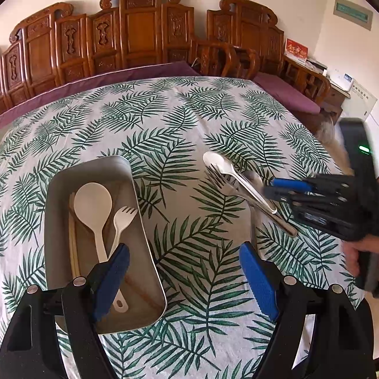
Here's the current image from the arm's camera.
Prompt: distance the purple undercloth located at (126, 77) and the white fork located at (124, 217)
Options: 92.4 cm | 53.8 cm
Response: 92.4 cm

Prompt: the depth at the purple undercloth located at (126, 77)?
Options: 193.8 cm | 125.1 cm | 52.1 cm | 80.8 cm
Response: 80.8 cm

Prompt: Am I right that the spot at (297, 95) is closer to the camera than the white spoon located at (93, 201), or not?
Options: Yes | No
Response: No

Prompt: What distance is the white fork located at (124, 217) from the camera at?
Options: 90.1 cm | 43.6 cm | 21.2 cm
Response: 21.2 cm

Prompt: Please tell me whether the spot at (146, 181) or the grey tray located at (104, 164) is farther from the camera.
Options: the grey tray located at (104, 164) | the spot at (146, 181)
Response: the spot at (146, 181)

Prompt: What is the true 3D distance from the spot at (297, 95) to the grey tray located at (104, 164)?
Options: 180.3 cm | 125.9 cm
Response: 125.9 cm

